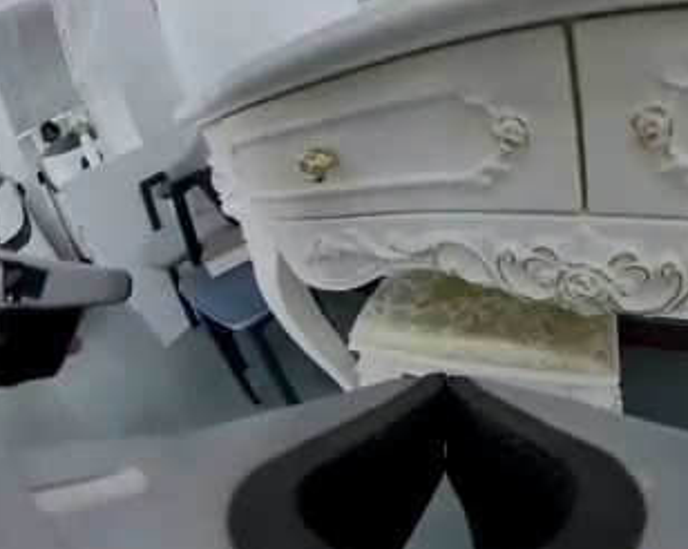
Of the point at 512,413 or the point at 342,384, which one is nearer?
the point at 512,413

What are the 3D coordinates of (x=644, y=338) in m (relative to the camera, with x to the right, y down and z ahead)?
(0.677, 0.183, 0.588)

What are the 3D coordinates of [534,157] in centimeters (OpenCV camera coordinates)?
(11.5, -7.1, 17.5)

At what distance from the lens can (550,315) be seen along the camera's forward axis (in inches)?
13.61

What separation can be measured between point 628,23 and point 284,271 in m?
0.505

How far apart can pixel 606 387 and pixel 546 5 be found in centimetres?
36.1

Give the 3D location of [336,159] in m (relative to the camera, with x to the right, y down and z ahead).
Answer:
(-0.009, -0.094, 0.274)

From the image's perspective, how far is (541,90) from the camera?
0.147 m

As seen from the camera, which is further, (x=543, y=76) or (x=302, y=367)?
(x=302, y=367)

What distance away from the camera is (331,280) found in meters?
0.392

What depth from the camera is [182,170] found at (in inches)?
50.76

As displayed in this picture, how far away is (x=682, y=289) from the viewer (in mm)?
146

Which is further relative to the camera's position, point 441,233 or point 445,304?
point 445,304

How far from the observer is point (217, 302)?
0.712m

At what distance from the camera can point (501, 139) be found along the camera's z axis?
0.599 ft

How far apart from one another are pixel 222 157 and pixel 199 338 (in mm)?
1146

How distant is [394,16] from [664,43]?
148 millimetres

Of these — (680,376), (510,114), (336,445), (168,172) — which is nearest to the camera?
(336,445)

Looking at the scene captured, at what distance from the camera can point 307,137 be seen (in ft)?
0.908

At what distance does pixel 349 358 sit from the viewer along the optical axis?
2.211 ft

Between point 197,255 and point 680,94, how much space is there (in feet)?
3.528

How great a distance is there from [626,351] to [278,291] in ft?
2.541

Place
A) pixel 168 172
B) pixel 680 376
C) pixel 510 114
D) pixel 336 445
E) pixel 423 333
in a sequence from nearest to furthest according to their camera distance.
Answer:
pixel 336 445
pixel 510 114
pixel 423 333
pixel 680 376
pixel 168 172
